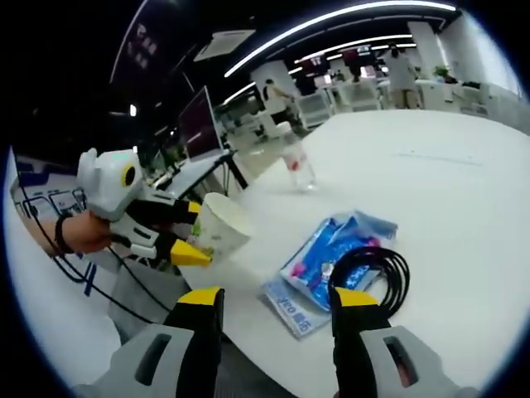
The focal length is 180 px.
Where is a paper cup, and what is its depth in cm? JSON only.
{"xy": [224, 227], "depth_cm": 18.0}
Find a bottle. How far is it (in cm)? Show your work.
Location: (293, 153)
Endpoints: (284, 161), (305, 152)
Size in pixels = √((305 − 284)² + (161 − 152)²) = 23 px
True size ≈ 5.3 cm
Depth = focal length × true size ÷ size in pixels = 180 × 5.3 ÷ 23 = 41.5 cm
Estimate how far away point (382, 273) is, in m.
0.200
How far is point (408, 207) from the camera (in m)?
0.257
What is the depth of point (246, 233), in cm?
20.7
